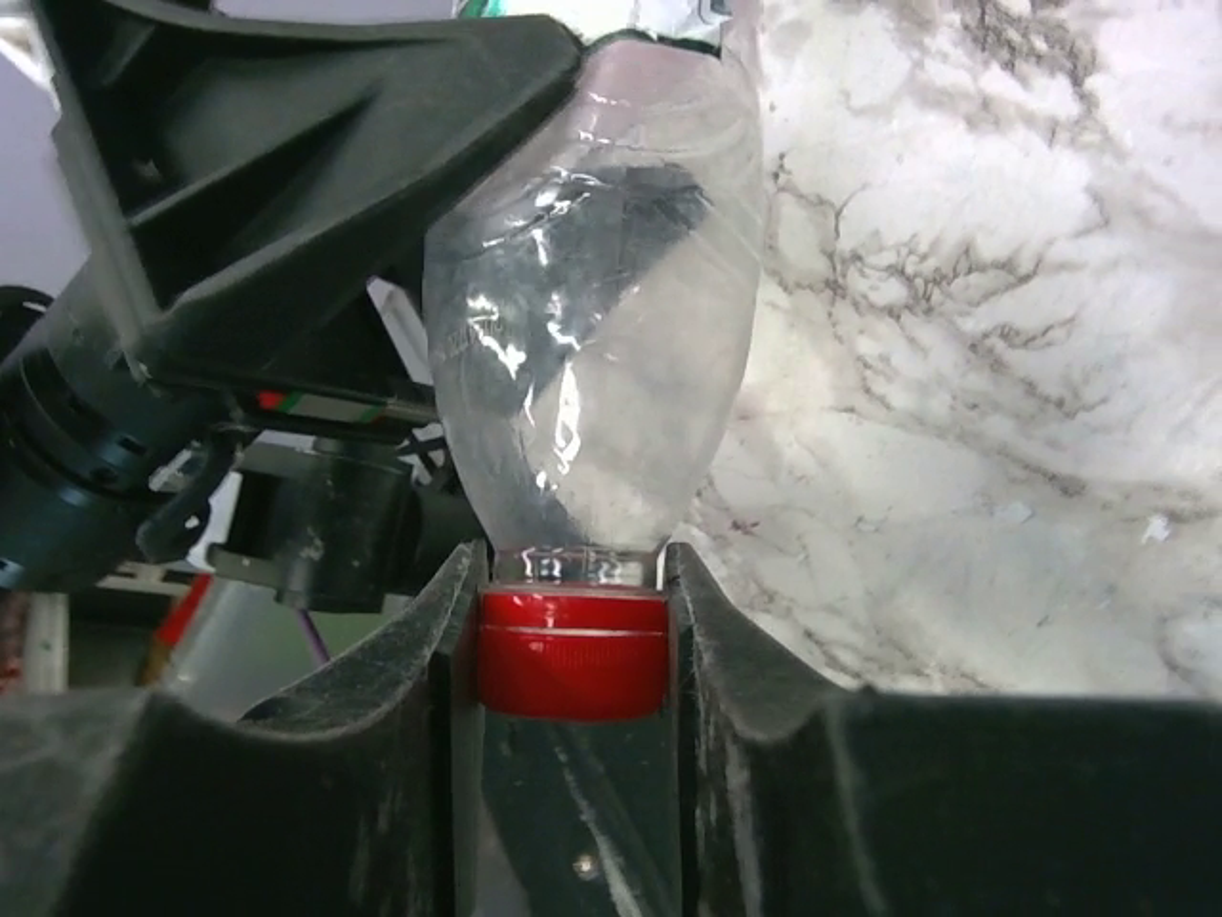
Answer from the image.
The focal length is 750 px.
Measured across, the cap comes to 2.3 cm.
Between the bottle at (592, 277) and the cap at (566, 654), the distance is 5.6 cm.
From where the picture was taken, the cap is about 10.5 cm away.
